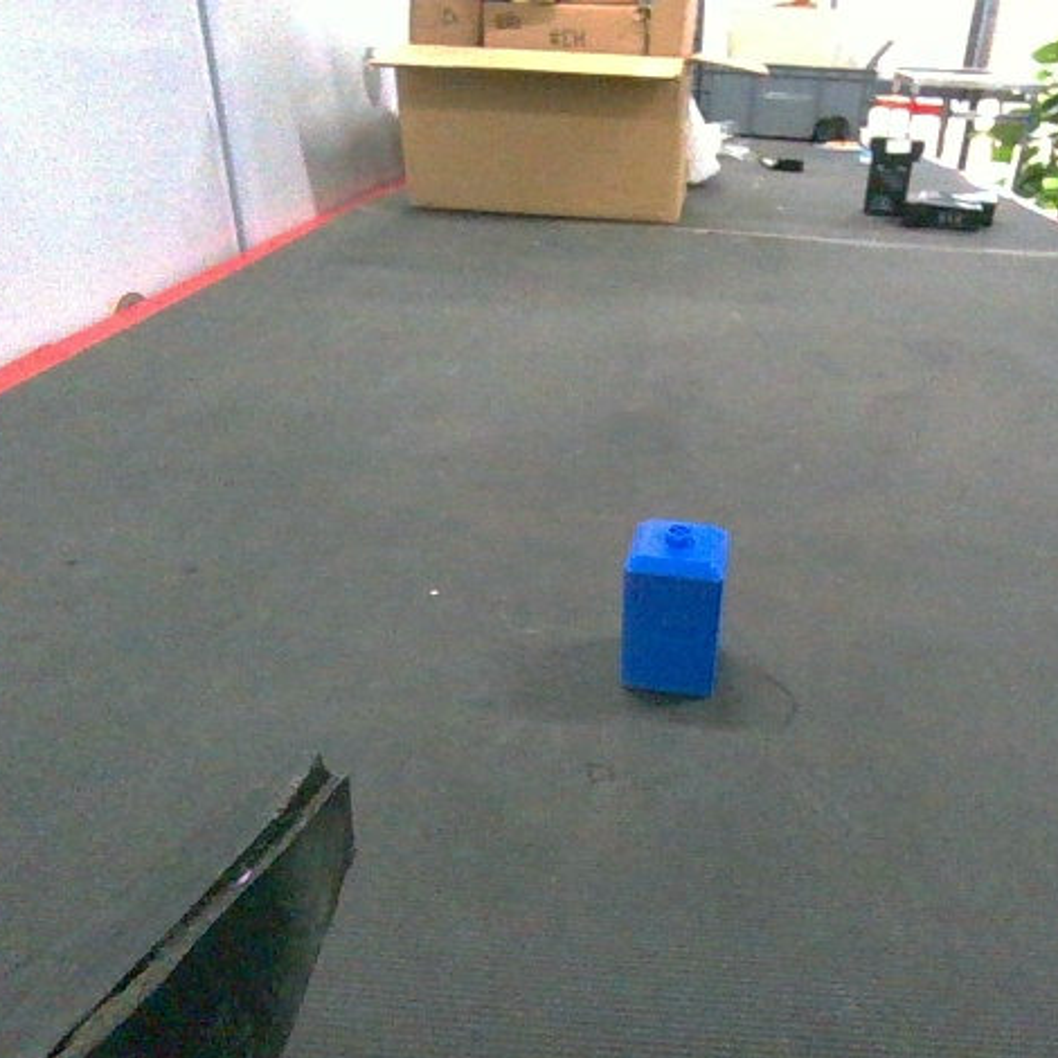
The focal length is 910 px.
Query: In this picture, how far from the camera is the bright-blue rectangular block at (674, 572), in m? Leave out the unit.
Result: 0.405
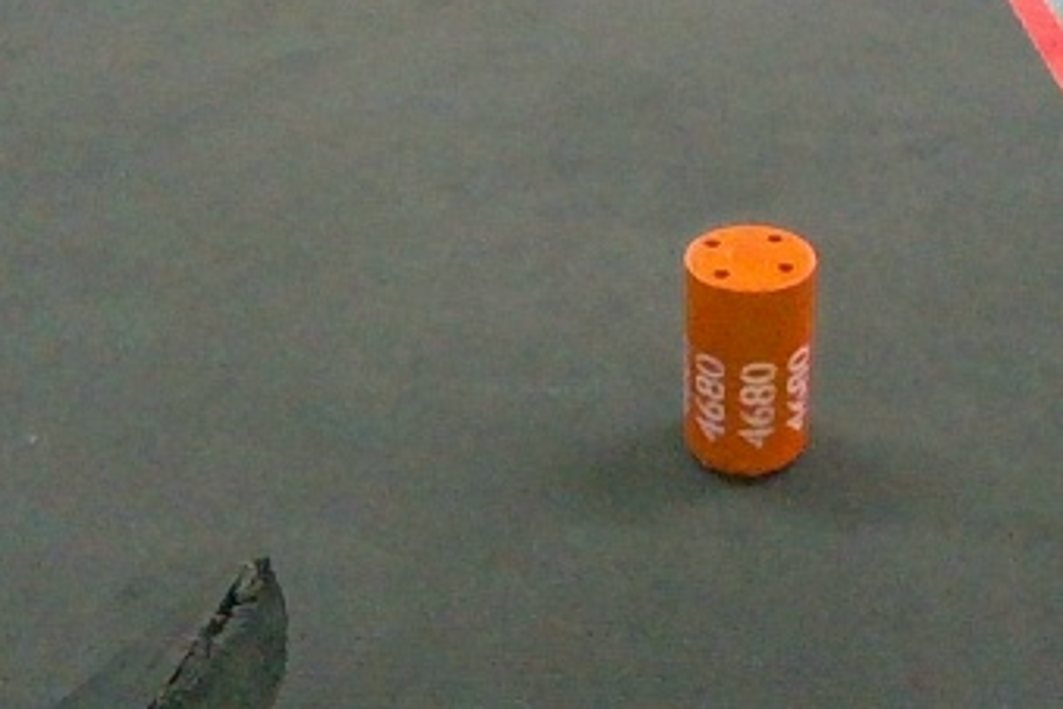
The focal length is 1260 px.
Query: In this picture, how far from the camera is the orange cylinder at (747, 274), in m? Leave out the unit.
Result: 0.412
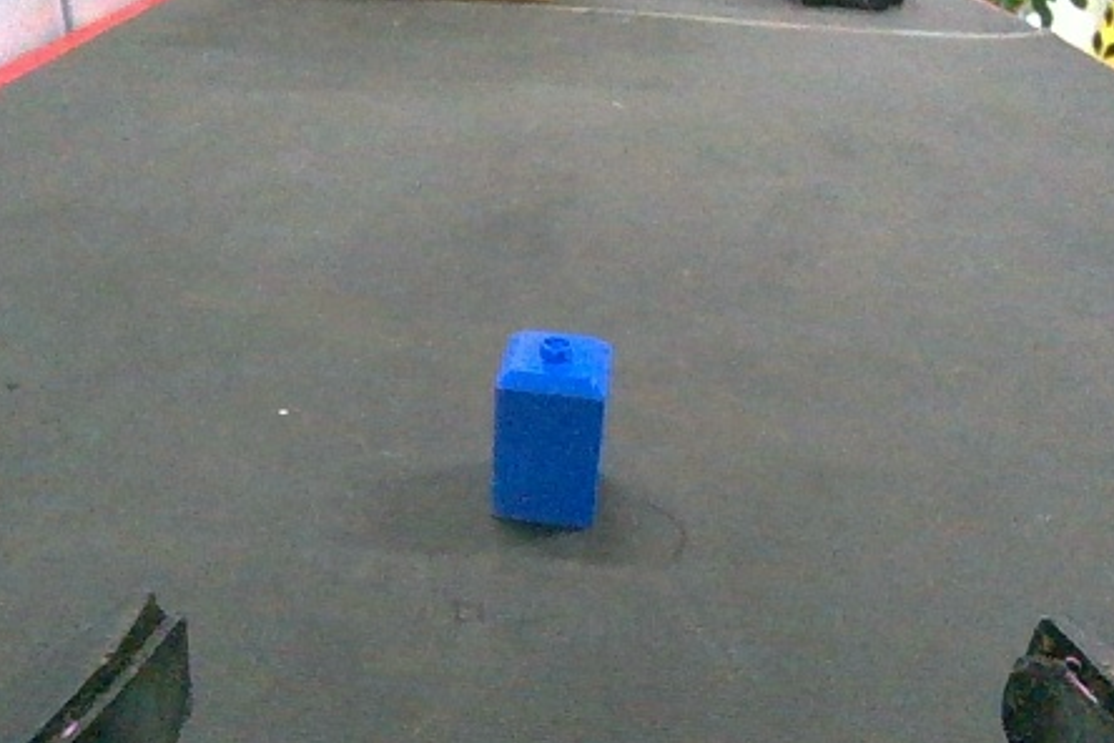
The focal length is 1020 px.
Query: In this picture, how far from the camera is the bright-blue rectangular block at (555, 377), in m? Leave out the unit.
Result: 0.411
